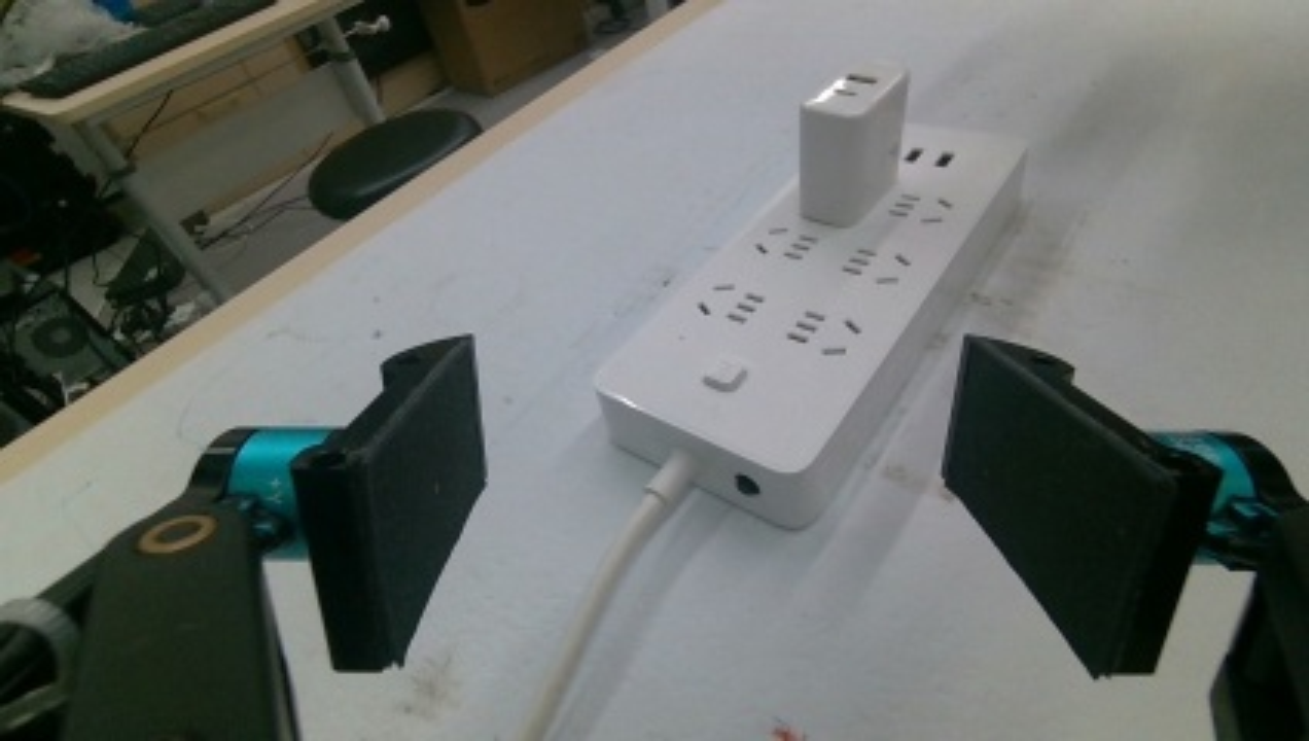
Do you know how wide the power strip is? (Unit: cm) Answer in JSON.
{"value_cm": 8.8}
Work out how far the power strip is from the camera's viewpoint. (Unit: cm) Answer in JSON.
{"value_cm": 22.4}
